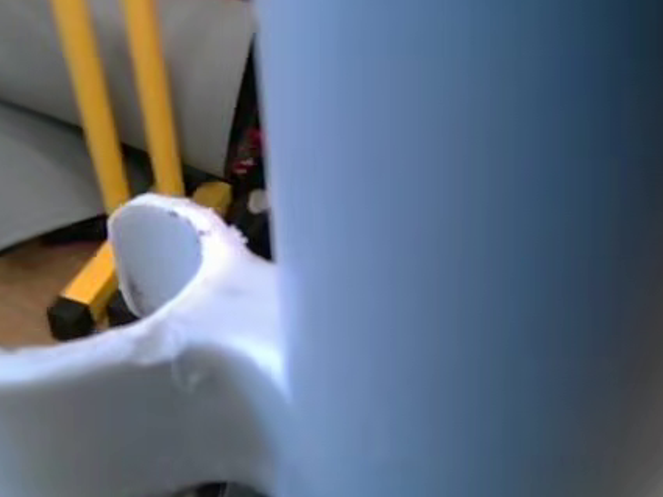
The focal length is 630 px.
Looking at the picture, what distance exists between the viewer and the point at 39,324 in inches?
37.04

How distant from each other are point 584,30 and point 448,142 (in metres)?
0.025

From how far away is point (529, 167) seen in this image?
0.097 meters

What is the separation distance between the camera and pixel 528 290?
4.23 inches

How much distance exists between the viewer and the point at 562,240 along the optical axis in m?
0.102

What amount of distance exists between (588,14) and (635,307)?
5.0 centimetres

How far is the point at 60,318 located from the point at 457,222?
89.9 cm

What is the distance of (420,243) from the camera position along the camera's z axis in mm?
109

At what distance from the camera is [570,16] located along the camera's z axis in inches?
3.39

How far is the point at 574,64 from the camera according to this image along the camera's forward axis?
8.9cm

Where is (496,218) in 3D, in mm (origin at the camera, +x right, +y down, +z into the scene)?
(27, -5, 102)

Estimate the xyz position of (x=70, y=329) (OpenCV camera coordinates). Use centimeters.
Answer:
(-37.3, 11.6, 90.6)

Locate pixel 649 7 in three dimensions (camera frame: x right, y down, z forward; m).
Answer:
(0.043, -0.033, 0.085)

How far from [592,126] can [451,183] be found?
22 millimetres

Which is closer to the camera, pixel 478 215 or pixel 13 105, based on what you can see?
pixel 478 215

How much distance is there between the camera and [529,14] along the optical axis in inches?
3.43

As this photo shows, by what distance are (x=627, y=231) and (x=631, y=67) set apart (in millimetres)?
26

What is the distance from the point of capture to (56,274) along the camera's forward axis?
1.000m

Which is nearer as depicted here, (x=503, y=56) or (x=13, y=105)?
(x=503, y=56)

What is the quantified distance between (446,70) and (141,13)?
74.6 cm
